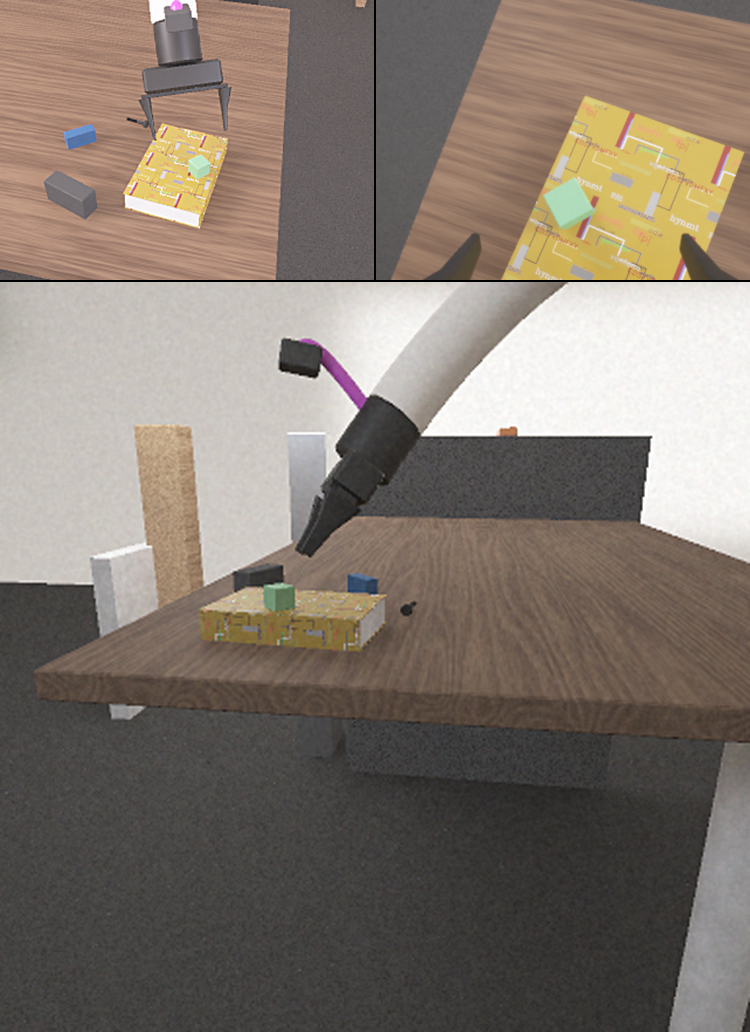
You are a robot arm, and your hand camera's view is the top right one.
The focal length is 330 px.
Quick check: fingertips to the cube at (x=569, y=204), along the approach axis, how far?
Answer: 4.0 centimeters
